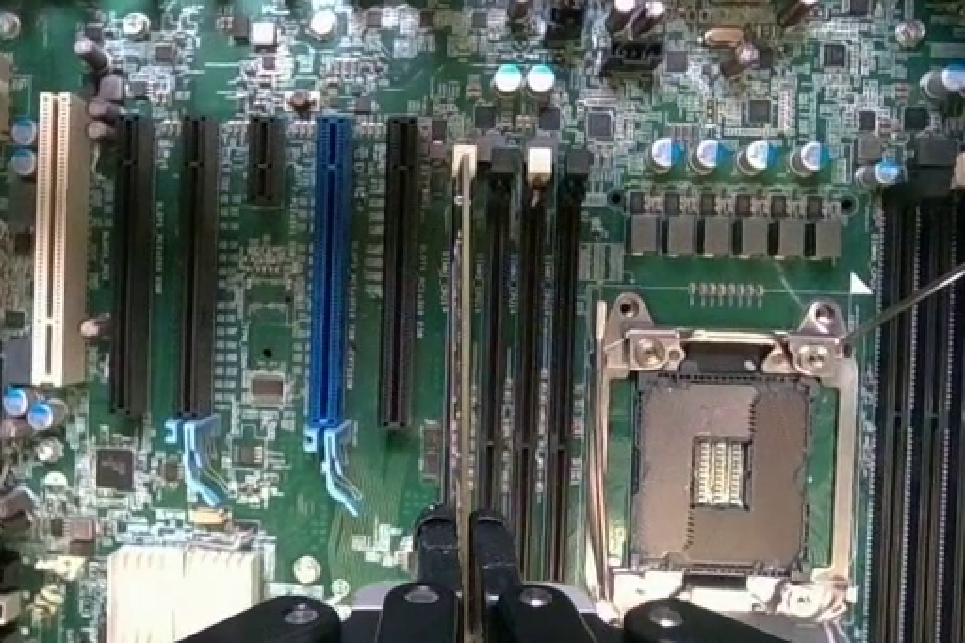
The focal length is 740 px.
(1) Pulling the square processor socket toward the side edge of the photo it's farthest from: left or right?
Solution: left
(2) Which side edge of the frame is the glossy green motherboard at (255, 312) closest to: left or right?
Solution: left
